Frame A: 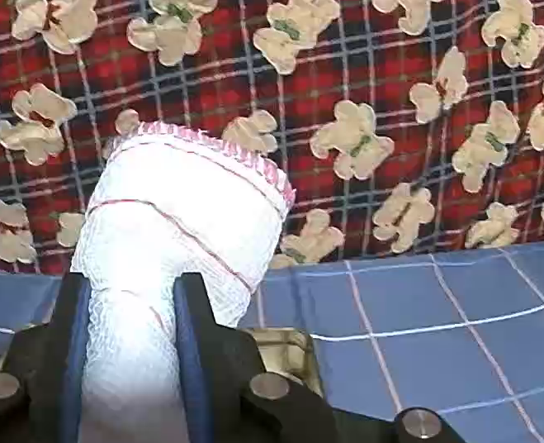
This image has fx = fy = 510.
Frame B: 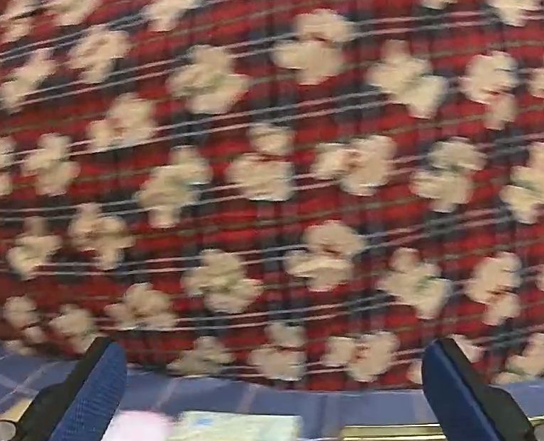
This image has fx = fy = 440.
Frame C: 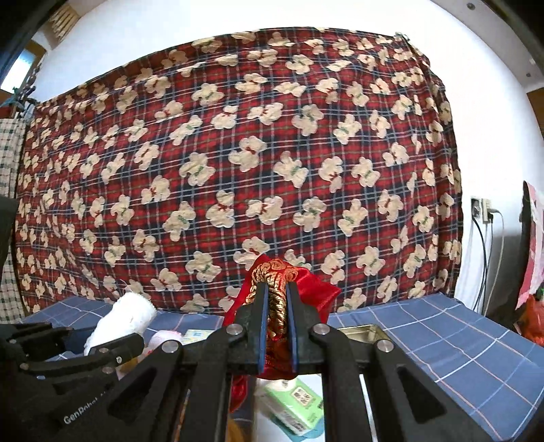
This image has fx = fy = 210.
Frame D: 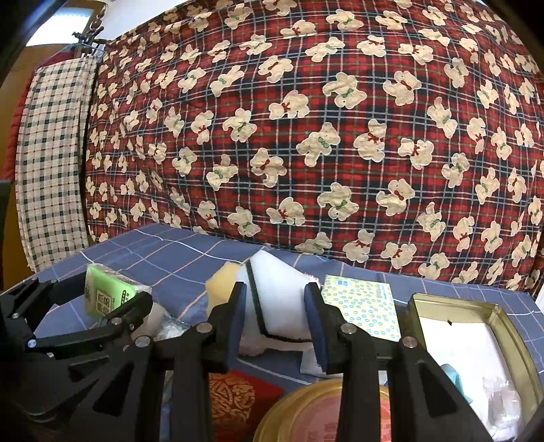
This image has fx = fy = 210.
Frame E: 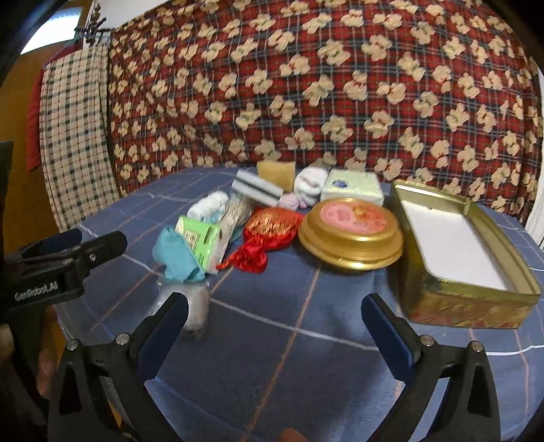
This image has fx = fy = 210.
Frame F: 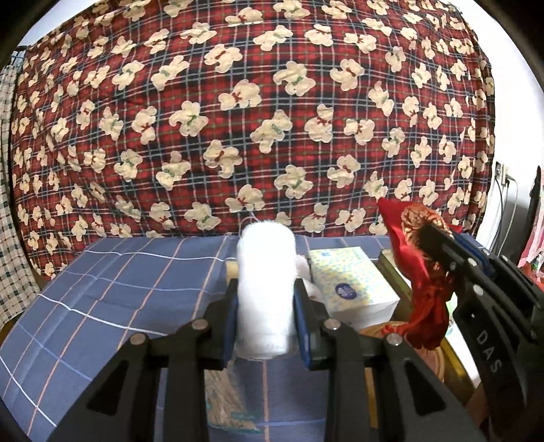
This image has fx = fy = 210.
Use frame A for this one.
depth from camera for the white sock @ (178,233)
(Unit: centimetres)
12.2cm
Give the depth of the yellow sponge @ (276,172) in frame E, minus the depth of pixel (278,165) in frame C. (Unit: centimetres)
-8.5cm
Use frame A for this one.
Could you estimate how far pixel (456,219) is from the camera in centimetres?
50.2cm
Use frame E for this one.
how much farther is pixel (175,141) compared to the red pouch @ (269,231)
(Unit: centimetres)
42.0cm
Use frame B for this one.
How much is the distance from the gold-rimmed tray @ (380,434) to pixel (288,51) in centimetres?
34.9cm
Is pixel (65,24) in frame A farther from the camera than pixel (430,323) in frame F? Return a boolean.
true
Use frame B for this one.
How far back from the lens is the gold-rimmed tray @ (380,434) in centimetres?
29.0cm
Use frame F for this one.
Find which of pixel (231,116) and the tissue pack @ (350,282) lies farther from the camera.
pixel (231,116)
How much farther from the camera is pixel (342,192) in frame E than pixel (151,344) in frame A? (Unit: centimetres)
19.8cm
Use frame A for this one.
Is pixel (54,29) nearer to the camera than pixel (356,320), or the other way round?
pixel (54,29)
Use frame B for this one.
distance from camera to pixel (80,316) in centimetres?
48.3cm
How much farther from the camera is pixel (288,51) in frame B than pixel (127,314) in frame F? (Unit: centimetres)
17.2cm
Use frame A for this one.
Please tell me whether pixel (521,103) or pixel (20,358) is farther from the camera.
pixel (521,103)
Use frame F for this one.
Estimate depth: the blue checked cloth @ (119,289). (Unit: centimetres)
27.3cm
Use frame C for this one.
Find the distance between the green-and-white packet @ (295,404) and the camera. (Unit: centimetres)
15.2cm
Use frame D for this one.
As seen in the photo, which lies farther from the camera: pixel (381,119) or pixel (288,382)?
pixel (381,119)
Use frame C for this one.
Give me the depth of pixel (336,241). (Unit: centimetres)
45.7cm
